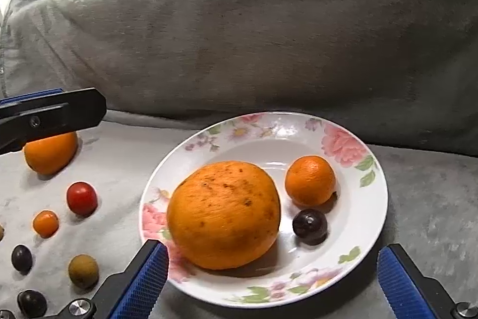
estimated width of the dark cherry at [308, 225]	2 cm
straight-line distance the dark cherry at [308, 225] to the floral white plate at [294, 270]	3 cm
